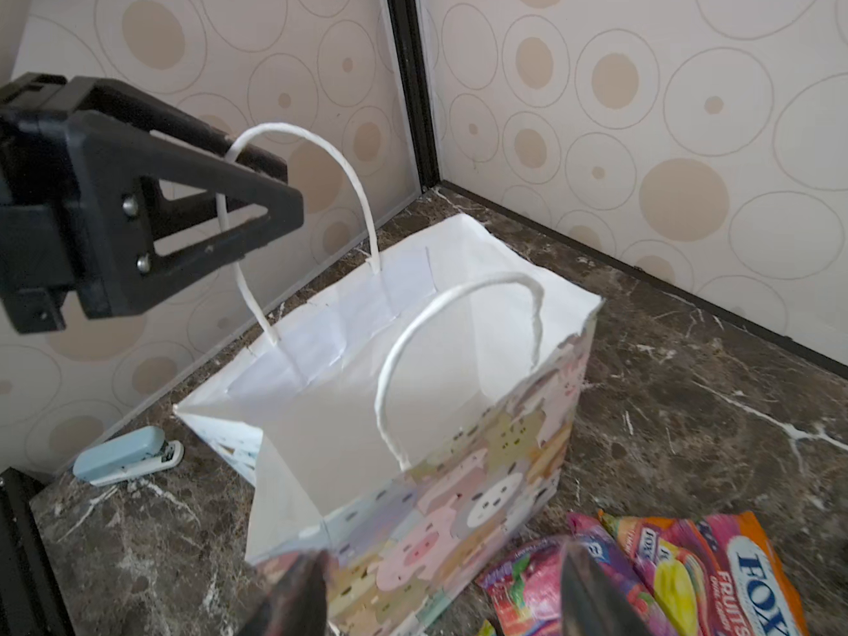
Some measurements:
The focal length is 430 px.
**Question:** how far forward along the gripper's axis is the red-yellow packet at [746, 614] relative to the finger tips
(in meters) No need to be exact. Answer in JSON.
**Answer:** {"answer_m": 0.14}

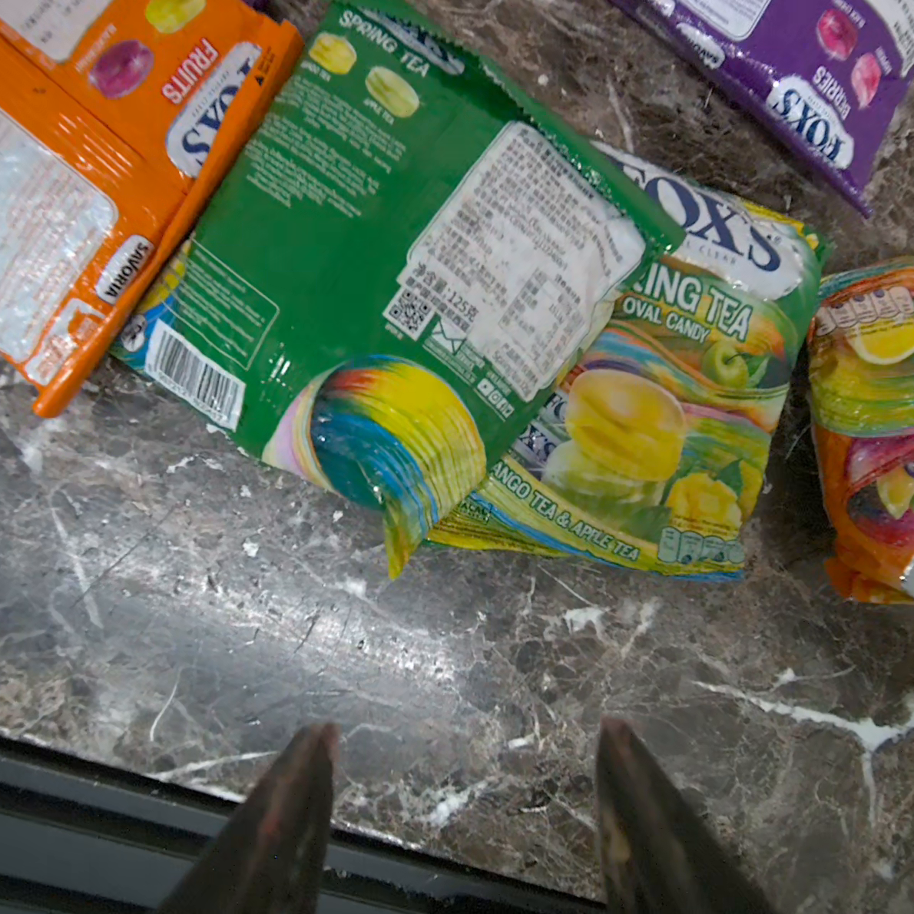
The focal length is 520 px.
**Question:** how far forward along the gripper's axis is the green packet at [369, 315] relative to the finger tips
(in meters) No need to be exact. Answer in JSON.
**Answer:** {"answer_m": 0.09}

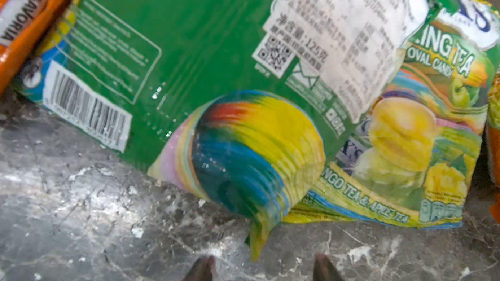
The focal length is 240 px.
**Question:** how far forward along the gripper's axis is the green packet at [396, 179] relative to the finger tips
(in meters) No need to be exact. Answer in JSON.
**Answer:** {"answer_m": 0.04}

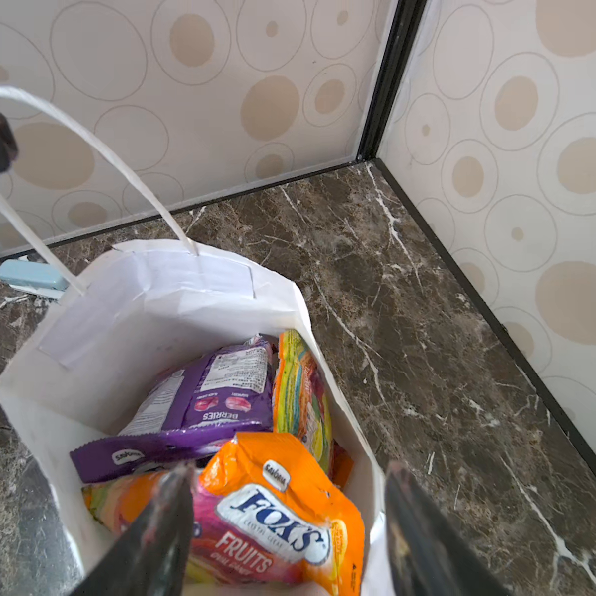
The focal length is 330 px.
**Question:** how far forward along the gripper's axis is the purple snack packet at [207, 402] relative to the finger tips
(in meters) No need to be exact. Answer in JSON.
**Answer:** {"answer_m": 0.12}

